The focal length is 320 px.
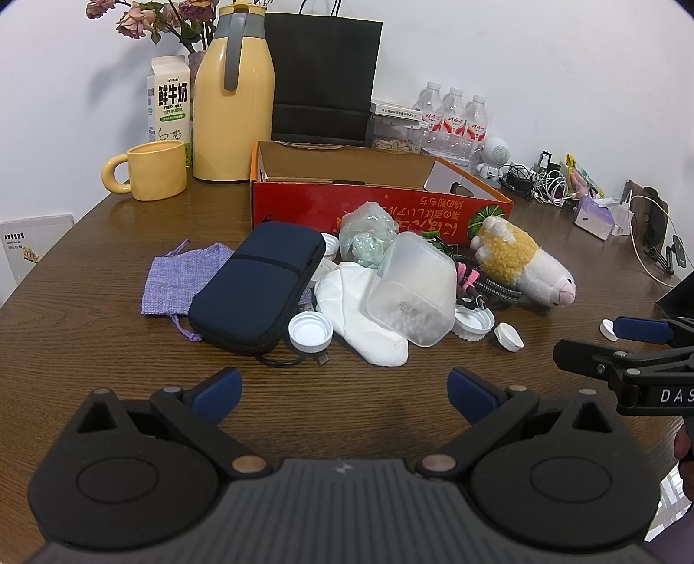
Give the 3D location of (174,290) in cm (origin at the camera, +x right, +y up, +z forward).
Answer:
(-14.0, 0.0, 24.0)

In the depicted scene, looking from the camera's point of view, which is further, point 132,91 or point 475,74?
point 475,74

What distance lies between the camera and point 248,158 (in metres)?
0.48

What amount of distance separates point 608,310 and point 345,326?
371 mm

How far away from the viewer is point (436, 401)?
0.661 feet

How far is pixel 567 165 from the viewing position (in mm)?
768

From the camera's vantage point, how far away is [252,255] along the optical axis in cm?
25.0

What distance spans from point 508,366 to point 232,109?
49.4 cm

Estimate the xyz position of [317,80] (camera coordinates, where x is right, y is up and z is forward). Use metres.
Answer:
(-0.053, 0.408, 0.537)

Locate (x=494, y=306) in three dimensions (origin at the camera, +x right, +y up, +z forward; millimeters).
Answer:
(149, -17, 298)

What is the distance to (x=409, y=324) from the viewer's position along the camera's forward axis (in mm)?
232

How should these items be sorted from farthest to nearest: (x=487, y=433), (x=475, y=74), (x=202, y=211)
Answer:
(x=475, y=74)
(x=202, y=211)
(x=487, y=433)

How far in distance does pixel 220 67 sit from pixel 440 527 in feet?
1.78

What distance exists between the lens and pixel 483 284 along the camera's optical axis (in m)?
0.28

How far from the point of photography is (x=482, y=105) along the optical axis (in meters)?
0.66

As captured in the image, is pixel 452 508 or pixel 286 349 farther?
pixel 286 349

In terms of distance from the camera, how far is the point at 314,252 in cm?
26.8

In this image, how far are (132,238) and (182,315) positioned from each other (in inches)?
6.78

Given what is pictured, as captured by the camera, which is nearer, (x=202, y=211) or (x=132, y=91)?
(x=202, y=211)

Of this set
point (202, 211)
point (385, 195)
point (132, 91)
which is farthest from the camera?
point (132, 91)

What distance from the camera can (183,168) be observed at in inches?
16.99

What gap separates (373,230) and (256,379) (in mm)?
165

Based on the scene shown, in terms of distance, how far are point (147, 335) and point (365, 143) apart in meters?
0.58
